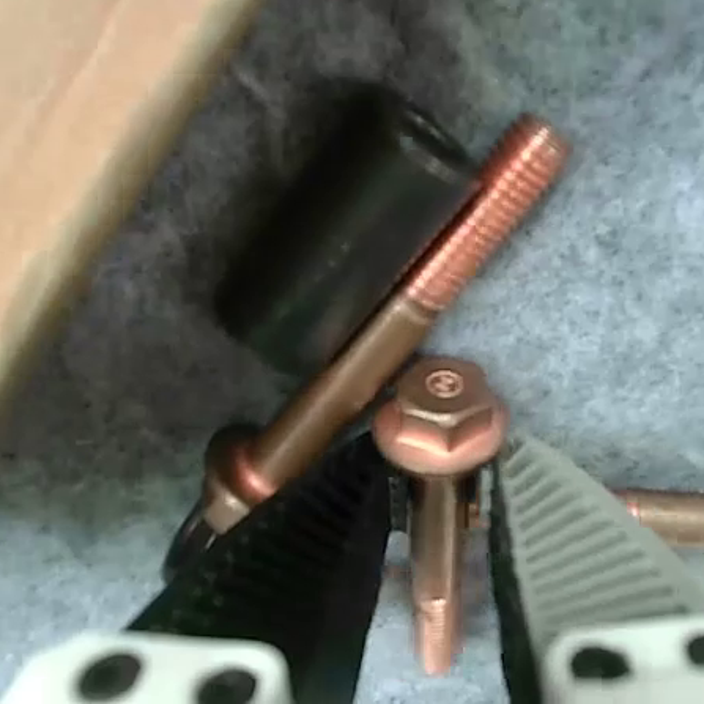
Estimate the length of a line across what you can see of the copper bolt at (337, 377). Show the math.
Actual size ≈ 7.5 cm
Endpoints: (208, 521), (557, 134)
Size in the image = √((557 - 208)² + (521 - 134)²) = 521 px
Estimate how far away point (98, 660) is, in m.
0.073
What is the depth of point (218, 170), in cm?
9.3
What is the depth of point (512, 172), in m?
0.089
